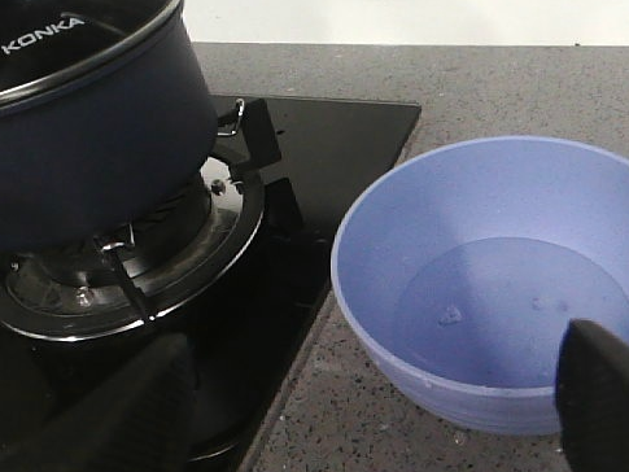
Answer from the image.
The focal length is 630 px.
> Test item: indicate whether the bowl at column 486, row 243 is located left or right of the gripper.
Right.
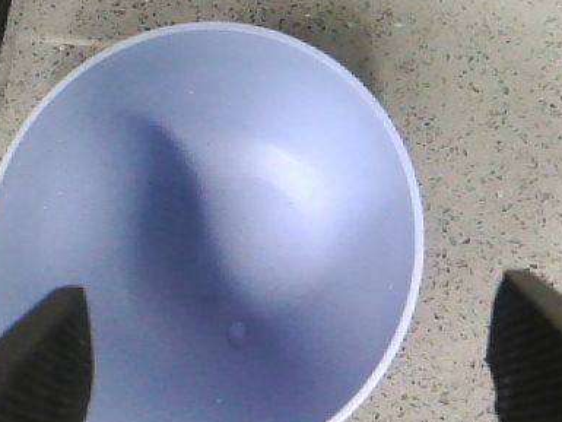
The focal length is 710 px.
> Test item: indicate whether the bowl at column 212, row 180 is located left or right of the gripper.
Left.
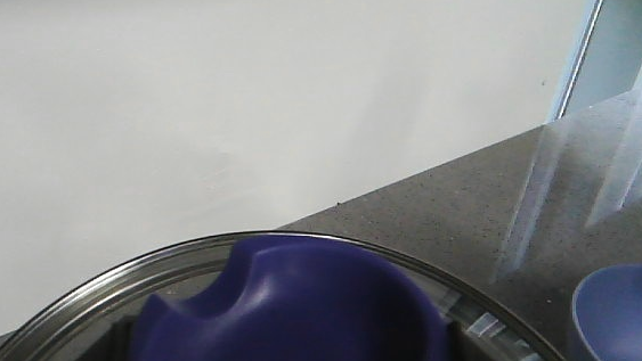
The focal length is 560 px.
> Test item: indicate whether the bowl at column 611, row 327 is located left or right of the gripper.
Right.
